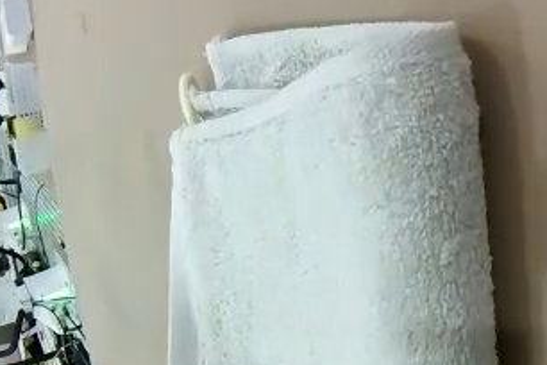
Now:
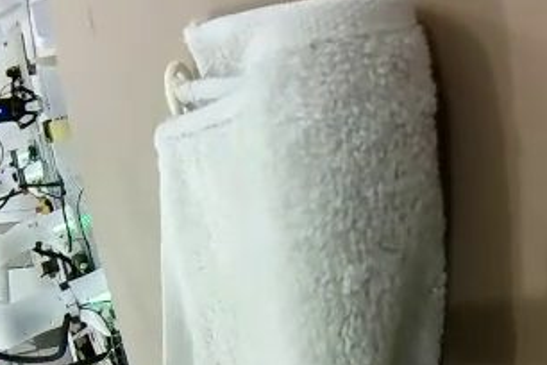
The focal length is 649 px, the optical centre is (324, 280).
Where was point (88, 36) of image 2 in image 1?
[78, 38]
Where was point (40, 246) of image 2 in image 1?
out of view
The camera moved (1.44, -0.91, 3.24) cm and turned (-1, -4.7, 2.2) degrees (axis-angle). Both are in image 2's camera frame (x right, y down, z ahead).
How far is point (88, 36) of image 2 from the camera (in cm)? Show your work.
Same point in image 1: (78, 38)
Lens distortion: too large to triangulate
Depth ≈ 44.9 cm
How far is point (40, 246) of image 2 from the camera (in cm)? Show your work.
Same point in image 1: out of view, so can't triangulate
Depth ≈ 232.9 cm
